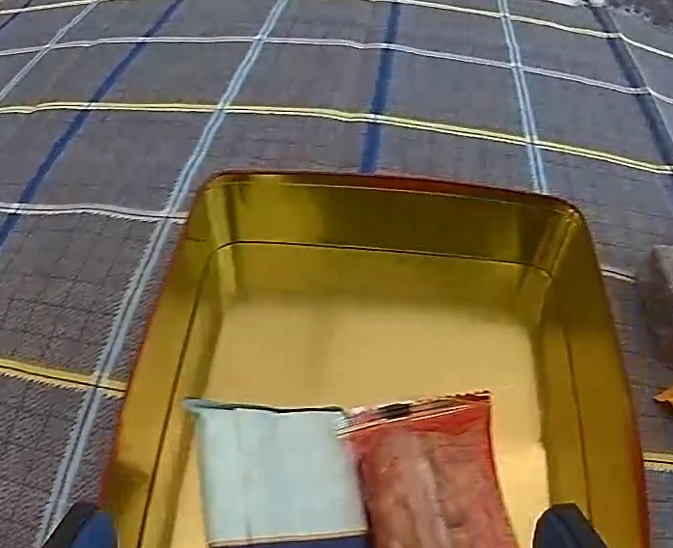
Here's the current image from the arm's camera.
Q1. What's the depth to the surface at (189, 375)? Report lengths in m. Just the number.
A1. 0.248

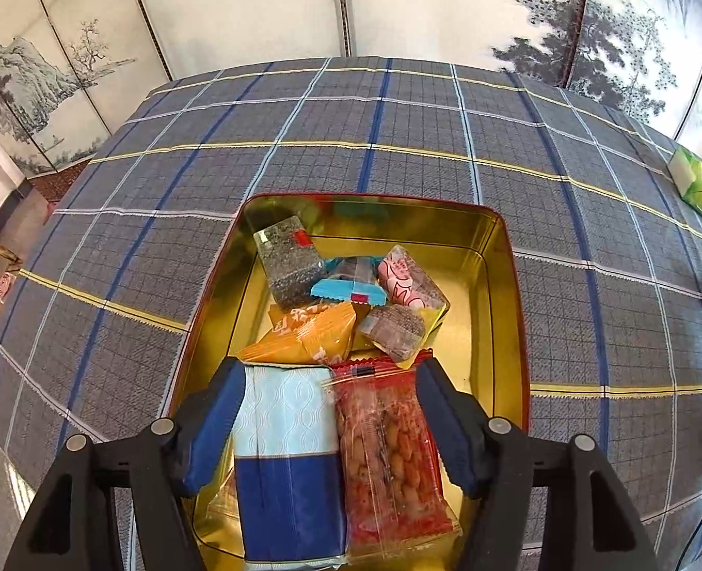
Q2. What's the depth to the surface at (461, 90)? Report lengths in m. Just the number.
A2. 0.370

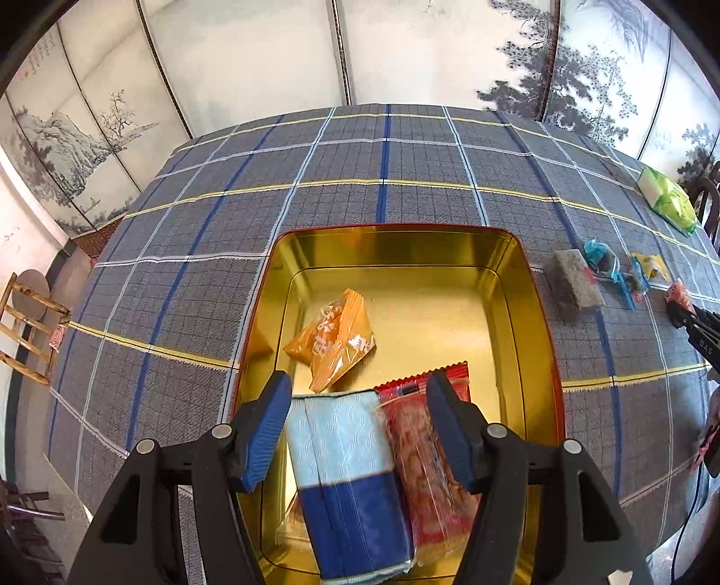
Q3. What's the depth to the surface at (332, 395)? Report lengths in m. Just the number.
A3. 0.144

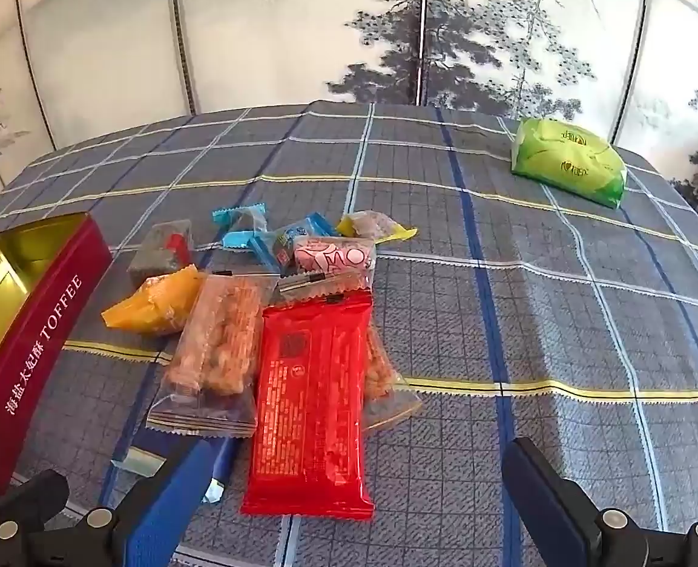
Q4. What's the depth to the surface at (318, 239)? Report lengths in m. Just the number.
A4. 0.239

